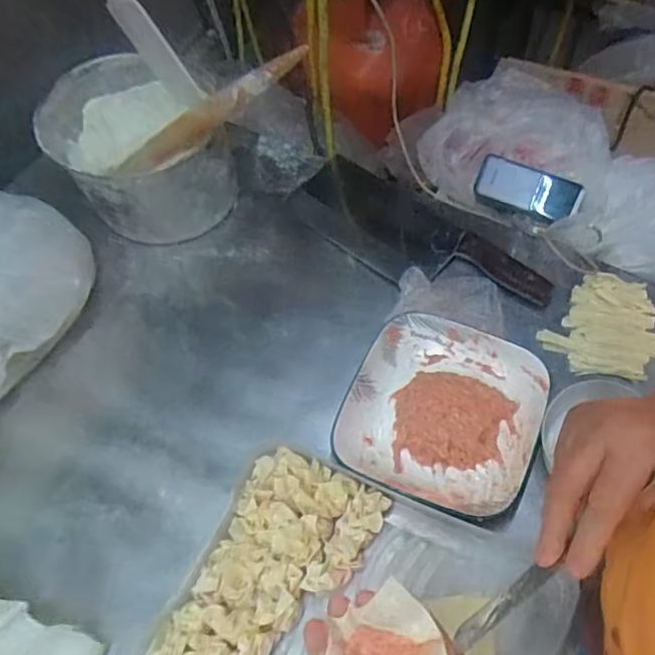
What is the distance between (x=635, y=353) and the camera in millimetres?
551

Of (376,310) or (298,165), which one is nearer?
(376,310)

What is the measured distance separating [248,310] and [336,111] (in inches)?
18.93

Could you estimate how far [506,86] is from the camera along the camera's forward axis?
80.1 centimetres

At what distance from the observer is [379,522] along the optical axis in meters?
0.490

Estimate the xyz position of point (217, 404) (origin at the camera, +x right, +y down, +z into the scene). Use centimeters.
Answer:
(-10.2, 7.8, 58.7)

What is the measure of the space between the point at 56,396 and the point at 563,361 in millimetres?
499

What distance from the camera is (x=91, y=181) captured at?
612mm

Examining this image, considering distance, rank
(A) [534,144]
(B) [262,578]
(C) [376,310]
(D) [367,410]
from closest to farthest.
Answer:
(B) [262,578], (D) [367,410], (C) [376,310], (A) [534,144]

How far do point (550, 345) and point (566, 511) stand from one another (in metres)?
0.316

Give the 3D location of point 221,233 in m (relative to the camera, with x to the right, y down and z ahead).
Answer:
(-0.111, -0.102, 0.696)

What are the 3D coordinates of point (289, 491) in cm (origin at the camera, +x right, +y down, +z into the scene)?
(-2.9, 14.4, 50.2)

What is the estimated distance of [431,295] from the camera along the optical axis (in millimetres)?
597

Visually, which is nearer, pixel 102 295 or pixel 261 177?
pixel 102 295

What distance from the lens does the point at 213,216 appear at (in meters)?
0.661

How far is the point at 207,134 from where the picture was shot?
600 millimetres

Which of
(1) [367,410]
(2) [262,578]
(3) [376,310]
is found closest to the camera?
(2) [262,578]

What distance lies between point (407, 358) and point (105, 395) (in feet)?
0.964

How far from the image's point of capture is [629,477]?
269 millimetres

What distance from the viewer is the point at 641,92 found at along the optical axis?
2.755 feet

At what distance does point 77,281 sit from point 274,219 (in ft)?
0.701

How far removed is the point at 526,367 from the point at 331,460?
208mm
